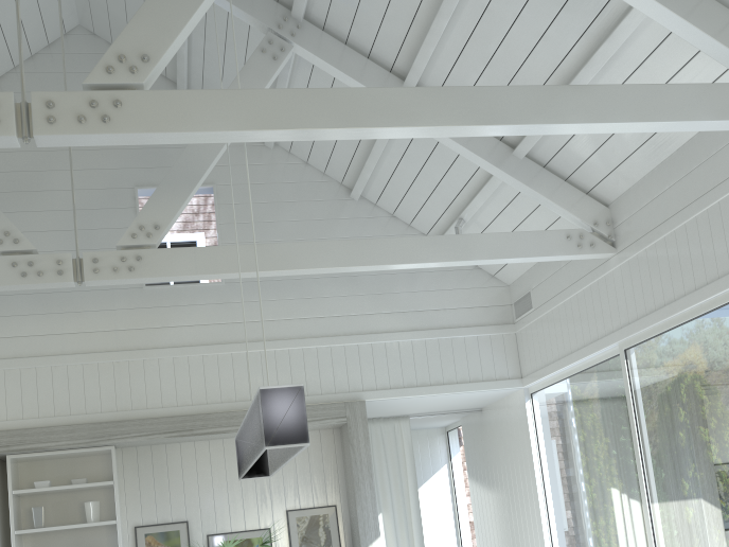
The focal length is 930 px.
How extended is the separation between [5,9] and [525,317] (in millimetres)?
5422

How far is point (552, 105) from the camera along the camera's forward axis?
15.9 ft

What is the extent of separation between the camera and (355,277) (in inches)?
365

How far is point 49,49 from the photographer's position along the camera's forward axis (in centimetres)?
933

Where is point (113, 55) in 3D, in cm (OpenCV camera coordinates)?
(-115, -99, 446)

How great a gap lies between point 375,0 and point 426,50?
0.48m

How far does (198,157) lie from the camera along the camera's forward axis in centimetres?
687

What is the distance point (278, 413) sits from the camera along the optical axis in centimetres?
412

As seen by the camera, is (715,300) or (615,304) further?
(615,304)

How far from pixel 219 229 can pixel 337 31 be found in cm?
258

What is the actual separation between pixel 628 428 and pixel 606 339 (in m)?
0.73

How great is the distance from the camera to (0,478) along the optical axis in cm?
839

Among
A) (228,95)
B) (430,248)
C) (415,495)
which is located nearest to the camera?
(228,95)

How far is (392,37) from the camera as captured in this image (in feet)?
23.1

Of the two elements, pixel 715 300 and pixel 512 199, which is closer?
pixel 715 300

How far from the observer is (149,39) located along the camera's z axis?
4515 millimetres

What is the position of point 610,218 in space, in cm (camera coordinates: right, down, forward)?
(192, -42, 738)

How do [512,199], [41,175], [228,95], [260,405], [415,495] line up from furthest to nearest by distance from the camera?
[415,495] → [41,175] → [512,199] → [228,95] → [260,405]

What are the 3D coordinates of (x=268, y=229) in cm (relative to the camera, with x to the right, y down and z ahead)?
(-93, -42, 924)

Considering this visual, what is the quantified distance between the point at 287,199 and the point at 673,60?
4460 millimetres

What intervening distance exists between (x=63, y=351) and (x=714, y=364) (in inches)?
221

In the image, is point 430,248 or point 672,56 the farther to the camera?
point 430,248

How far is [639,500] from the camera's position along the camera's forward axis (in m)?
7.18
